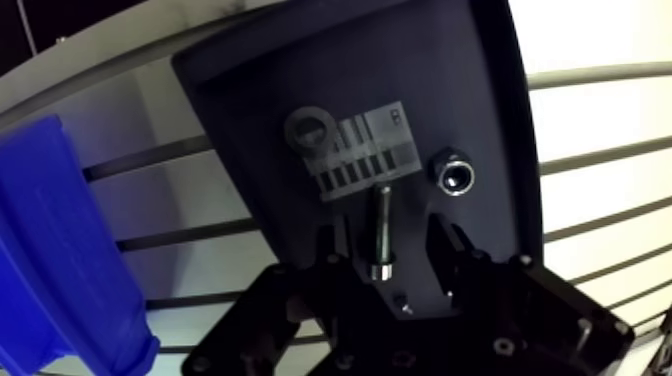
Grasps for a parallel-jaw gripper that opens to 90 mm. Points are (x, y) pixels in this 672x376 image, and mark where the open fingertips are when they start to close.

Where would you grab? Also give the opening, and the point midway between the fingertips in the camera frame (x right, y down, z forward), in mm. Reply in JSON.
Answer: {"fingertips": [[414, 191], [485, 142]], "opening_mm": 41, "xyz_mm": [60, -12, 173]}

